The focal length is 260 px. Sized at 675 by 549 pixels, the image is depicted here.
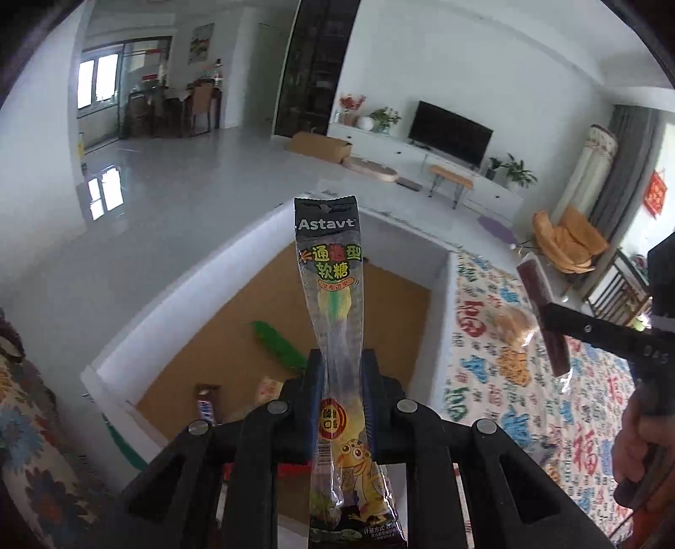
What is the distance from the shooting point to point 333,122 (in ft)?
8.42

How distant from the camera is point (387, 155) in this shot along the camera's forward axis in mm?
2542

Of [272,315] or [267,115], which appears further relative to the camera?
[267,115]

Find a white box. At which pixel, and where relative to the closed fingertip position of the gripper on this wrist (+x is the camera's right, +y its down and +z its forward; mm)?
(270,237), offset (-114, -121, 273)

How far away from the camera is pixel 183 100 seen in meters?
2.34

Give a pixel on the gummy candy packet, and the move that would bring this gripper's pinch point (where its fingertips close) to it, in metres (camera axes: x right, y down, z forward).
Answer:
(336, 304), offset (-0.003, -0.027, 0.006)

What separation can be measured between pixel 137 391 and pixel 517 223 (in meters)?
3.27

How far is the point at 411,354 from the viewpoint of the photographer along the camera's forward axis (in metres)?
0.38

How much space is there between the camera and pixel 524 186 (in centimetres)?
216.0

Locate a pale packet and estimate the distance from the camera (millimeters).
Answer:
(268, 389), 285 millimeters

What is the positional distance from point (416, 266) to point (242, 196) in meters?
1.71

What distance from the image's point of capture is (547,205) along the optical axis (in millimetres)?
2145

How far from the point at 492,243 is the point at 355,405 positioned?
94.88 inches

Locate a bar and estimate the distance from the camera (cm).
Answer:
[207,403], 24.6 cm

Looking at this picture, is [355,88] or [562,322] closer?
[562,322]

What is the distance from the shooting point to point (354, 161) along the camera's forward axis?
256.3 centimetres

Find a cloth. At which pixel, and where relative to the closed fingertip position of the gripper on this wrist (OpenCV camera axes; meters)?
[498,380], offset (0.271, 0.120, 0.239)

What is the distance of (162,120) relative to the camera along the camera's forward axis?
8.420ft

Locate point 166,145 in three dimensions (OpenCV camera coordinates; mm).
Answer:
(-2323, -1922, 2472)

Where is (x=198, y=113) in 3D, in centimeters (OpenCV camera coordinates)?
(-199.9, -247.9, 259.8)

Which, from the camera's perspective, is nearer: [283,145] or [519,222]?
[519,222]

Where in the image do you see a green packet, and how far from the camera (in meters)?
[274, 342], 0.332 meters

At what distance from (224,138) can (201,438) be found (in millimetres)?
3817
